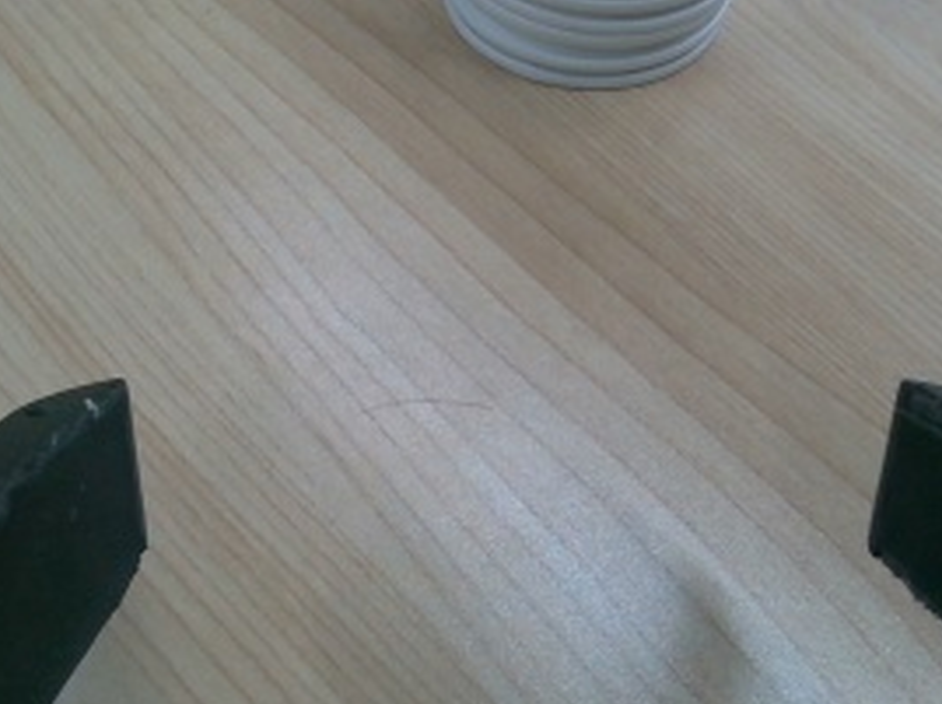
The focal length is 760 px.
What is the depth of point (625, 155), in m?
0.172
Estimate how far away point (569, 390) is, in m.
0.143
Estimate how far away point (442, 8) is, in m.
0.197
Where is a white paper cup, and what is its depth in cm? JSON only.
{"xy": [593, 15], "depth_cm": 16.5}
